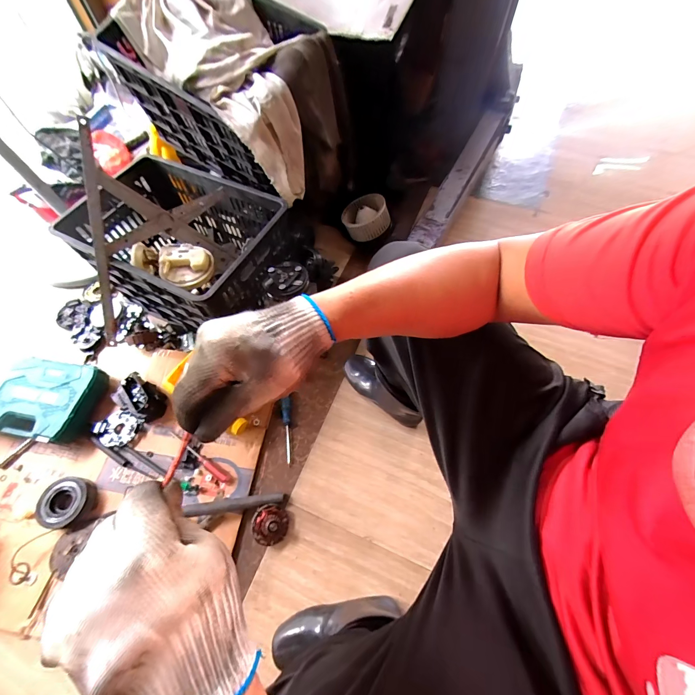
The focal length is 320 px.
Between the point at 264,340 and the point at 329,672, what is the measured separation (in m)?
0.320

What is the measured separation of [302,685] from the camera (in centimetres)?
29.2

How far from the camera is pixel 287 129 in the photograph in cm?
74.2

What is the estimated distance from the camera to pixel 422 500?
737 mm

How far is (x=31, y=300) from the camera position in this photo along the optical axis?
1020 mm

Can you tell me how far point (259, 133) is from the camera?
28.23 inches

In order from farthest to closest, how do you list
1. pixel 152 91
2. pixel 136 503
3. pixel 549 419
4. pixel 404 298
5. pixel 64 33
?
pixel 64 33
pixel 152 91
pixel 549 419
pixel 404 298
pixel 136 503

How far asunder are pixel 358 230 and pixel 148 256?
2.130ft

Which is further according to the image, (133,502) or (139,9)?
(139,9)

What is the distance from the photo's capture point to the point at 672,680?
18.4 cm

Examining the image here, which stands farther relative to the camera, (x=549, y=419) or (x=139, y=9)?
(x=139, y=9)

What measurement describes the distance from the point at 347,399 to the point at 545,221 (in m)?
1.105

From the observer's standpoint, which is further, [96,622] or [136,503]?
[136,503]

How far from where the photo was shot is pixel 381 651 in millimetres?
308

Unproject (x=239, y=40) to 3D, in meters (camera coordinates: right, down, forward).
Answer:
(-0.241, -0.687, 0.716)

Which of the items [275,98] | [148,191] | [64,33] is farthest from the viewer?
[64,33]

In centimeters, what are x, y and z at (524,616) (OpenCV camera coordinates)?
(18.5, 28.3, 33.5)

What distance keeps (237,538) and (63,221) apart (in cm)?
85.9

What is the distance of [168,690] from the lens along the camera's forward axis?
0.171 metres

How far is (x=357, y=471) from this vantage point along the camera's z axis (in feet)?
2.530

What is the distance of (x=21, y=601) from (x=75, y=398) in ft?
1.369

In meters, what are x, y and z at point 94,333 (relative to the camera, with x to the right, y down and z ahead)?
(-0.730, -0.040, 0.923)

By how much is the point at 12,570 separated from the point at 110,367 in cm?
47.8
